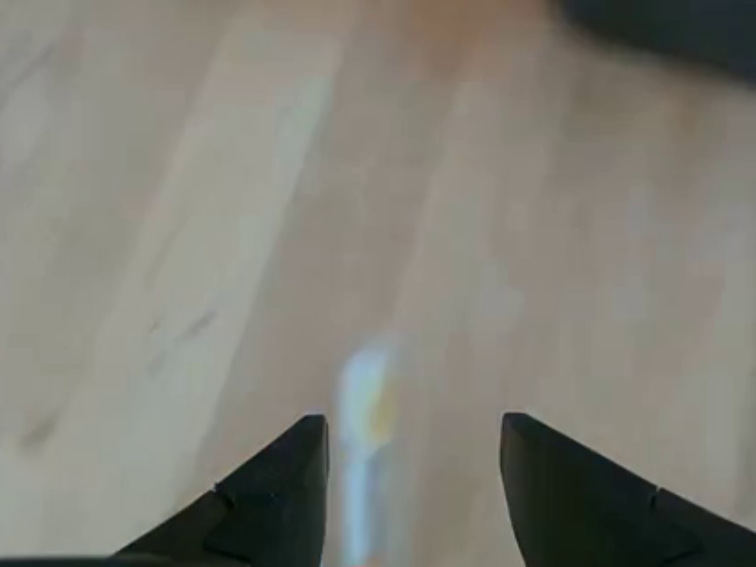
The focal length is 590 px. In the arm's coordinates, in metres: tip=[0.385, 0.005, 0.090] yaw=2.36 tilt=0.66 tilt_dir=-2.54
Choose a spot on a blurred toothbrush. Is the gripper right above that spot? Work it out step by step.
Blurred toothbrush: at (365, 394)
Going straight down, the gripper lands at: (348, 468)
Error right in the picture: about 0.006 m
Error up in the picture: about 0.025 m
Picture right, in the arm's axes = (cos(yaw), sin(yaw)) = (cos(2.36), sin(2.36)) = (-0.710, 0.704)
Picture up, in the arm's axes = (-sin(yaw), cos(yaw)) = (-0.704, -0.710)
Move = error right * picture right + error up * picture up = 0.006 * (-0.710, 0.704) + 0.025 * (-0.704, -0.710) = (-0.022, -0.014) m
New position = tip + move = (0.385, 0.005) + (-0.022, -0.014) = (0.363, -0.009) m
Distance to move = sqrt((-0.022)^2 + (-0.014)^2) = 0.026 m
Lined up (within 0.02 m)? 0.026 >= 0.02, so no
